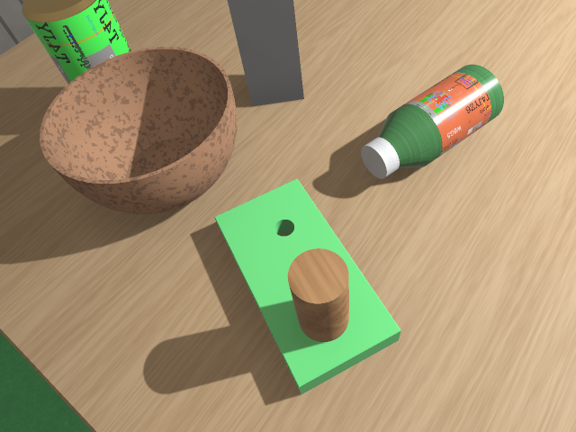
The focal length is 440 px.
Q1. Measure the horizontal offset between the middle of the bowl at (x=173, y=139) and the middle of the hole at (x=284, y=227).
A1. About 13 centimetres.

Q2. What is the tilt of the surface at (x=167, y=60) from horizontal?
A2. About 87 deg.

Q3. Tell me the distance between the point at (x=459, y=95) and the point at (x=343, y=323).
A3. About 20 centimetres.

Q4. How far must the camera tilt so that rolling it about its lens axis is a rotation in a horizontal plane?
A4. About 35 deg.

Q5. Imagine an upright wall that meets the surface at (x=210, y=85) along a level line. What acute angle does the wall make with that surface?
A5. About 10 deg.

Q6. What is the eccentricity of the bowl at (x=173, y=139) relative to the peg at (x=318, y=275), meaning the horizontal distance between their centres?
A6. About 20 centimetres.

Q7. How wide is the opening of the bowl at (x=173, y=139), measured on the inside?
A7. About 14 centimetres.

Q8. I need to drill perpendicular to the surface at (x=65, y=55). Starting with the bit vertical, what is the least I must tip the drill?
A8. About 90 deg.

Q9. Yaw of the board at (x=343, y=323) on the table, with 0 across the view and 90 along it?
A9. About 64 deg.

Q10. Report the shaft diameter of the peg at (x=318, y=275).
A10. About 3 centimetres.

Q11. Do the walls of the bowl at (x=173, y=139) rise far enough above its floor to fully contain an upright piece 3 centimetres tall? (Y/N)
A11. Y.

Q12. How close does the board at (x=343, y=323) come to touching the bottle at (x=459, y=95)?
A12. About 5 centimetres.

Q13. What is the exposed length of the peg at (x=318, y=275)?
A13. About 6 centimetres.

